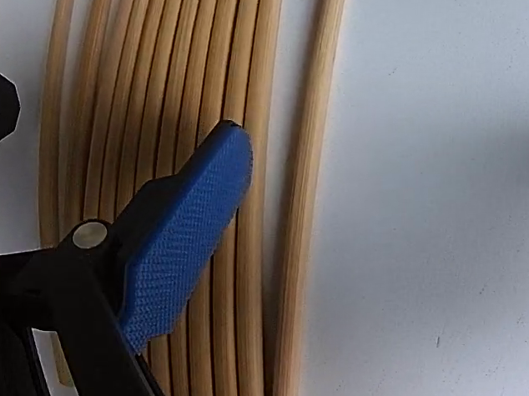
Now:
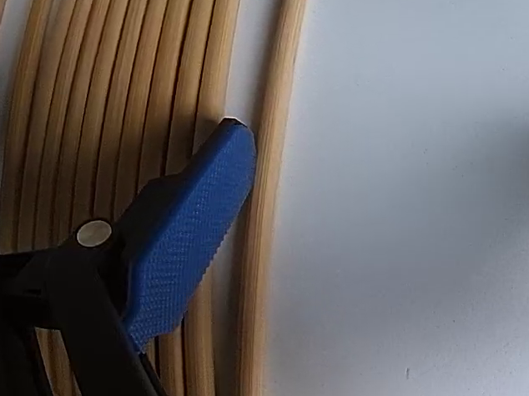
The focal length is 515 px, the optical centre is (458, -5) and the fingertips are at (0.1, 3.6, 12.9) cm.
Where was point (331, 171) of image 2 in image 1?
[366, 169]
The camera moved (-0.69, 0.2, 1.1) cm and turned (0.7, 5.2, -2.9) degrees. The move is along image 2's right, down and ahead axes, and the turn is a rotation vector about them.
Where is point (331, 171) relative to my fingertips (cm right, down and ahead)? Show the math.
Same point in image 1: (366, 169)
Lens distortion: too large to triangulate
Depth ≈ 11.8 cm
Right of the camera ≈ -3.1 cm
Down from the camera ≈ 4.3 cm
Offset = (right, down, depth) - fingertips = (-3.1, 4.3, 11.8) - (0.1, 3.6, 12.9) = (-3.2, 0.7, -1.1) cm
Between the fingers? maybe
